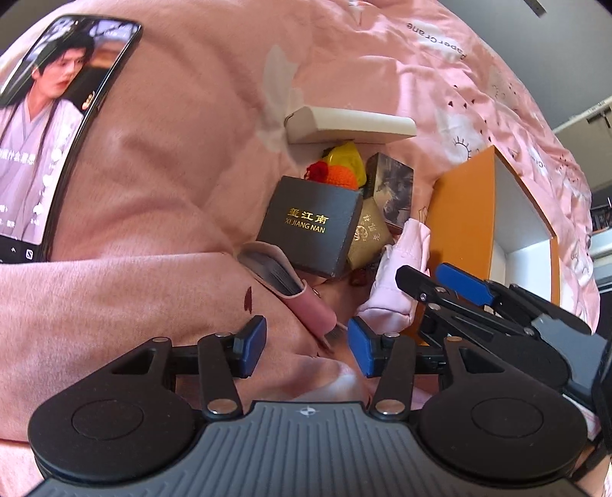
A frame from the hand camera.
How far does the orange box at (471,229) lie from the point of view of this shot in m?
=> About 0.264 meters.
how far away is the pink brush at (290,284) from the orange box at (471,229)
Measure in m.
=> About 0.200 meters.
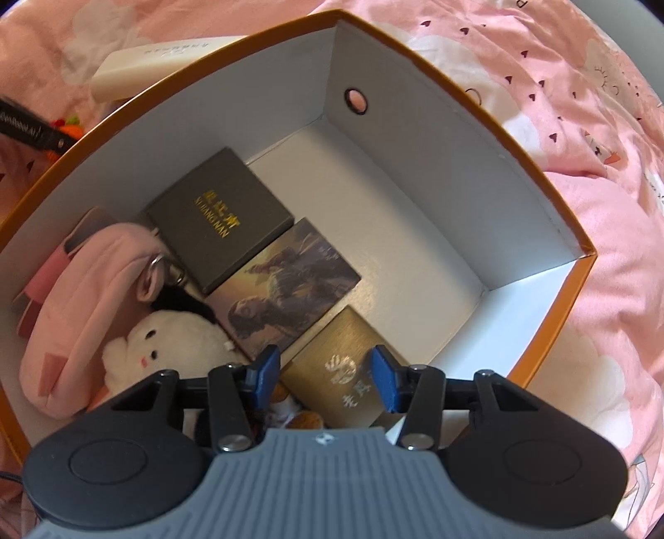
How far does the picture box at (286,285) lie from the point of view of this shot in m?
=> About 0.197 meters.
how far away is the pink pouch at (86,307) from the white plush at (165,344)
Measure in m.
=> About 0.048 meters.
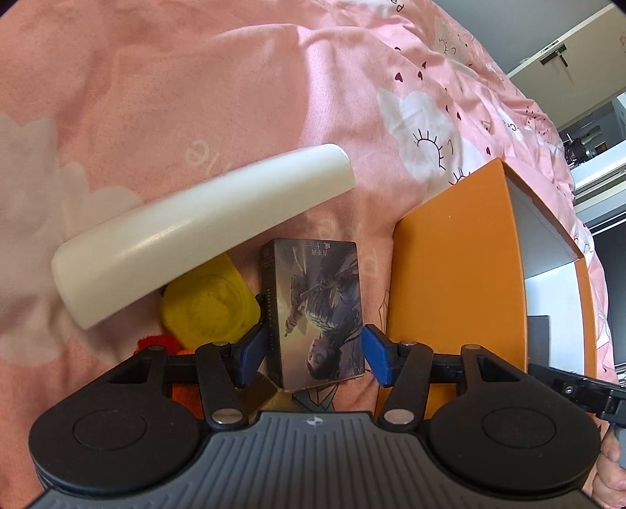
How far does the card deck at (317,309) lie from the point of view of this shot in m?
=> About 0.168 meters.
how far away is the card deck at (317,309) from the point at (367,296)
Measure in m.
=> About 0.056 meters.
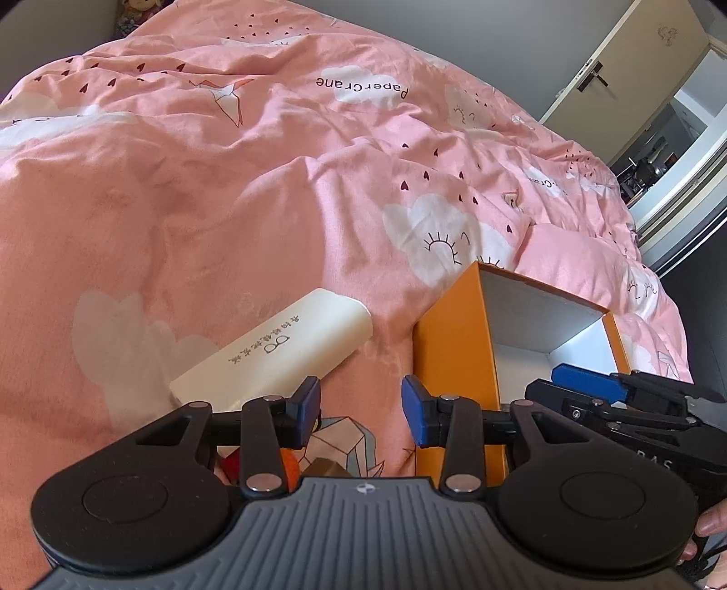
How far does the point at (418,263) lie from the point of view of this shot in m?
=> About 0.375 meters.
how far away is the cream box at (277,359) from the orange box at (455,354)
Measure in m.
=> About 0.142 meters.
